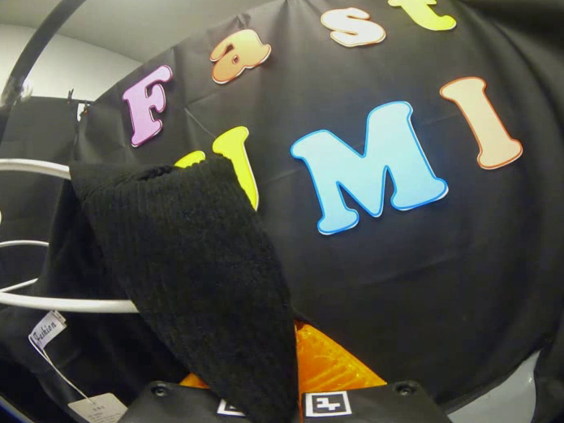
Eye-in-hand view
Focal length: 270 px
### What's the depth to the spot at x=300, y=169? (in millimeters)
approx. 667 mm

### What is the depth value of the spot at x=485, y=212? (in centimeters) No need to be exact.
approx. 51 cm

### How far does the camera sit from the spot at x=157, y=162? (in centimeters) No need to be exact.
approx. 82 cm

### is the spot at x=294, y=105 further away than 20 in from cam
yes

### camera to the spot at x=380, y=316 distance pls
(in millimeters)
approx. 593 mm

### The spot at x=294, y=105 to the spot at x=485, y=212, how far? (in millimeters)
approx. 618 mm

